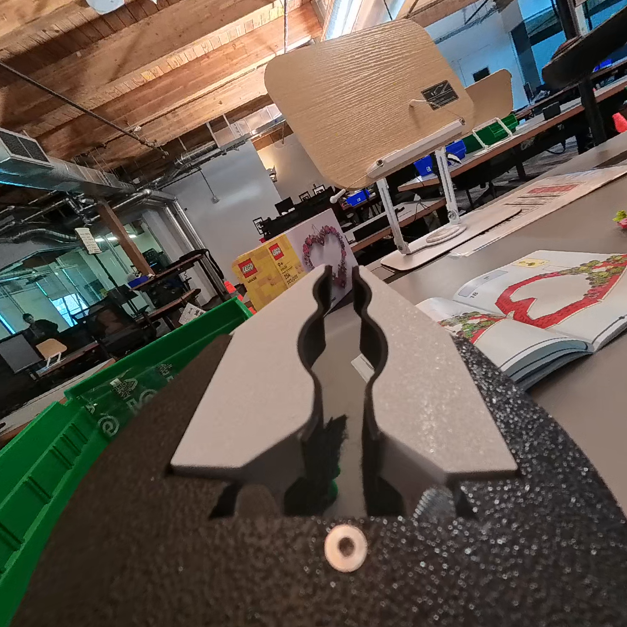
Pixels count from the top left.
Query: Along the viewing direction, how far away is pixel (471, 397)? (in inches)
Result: 3.0 inches
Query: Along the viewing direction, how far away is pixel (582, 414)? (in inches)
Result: 7.0 inches
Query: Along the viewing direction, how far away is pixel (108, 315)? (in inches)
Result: 161.1 inches
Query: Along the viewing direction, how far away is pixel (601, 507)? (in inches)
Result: 2.2 inches
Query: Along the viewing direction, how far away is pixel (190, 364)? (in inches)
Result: 3.5 inches
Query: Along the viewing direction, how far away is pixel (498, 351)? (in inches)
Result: 8.7 inches
